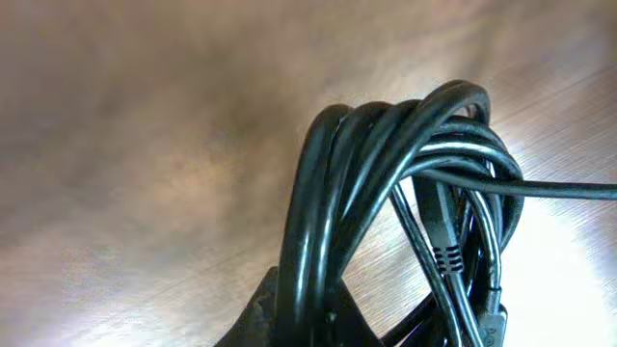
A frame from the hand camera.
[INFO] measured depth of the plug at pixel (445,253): 12.3 cm
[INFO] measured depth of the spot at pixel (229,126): 16.6 cm
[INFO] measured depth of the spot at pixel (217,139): 16.6 cm
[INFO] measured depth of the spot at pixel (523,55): 19.9 cm
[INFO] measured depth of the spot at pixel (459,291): 12.5 cm
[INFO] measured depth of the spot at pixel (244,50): 16.2 cm
